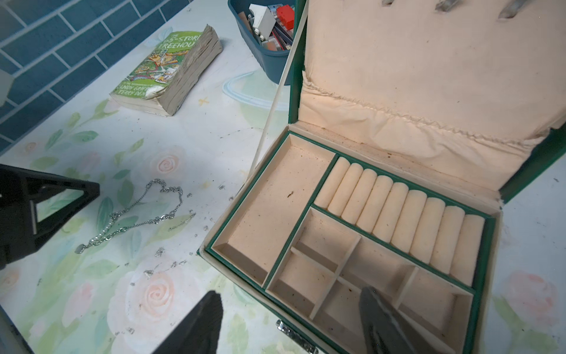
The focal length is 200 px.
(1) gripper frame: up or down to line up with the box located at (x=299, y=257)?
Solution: down
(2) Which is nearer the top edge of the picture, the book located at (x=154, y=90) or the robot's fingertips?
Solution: the book located at (x=154, y=90)
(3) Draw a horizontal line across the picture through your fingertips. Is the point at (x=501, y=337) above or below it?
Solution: below
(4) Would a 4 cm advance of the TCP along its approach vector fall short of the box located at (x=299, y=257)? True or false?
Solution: true
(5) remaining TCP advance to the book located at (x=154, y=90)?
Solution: approximately 30.4 cm
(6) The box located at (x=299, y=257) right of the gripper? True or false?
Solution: true
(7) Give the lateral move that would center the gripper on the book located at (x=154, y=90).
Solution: left by 22.7 cm
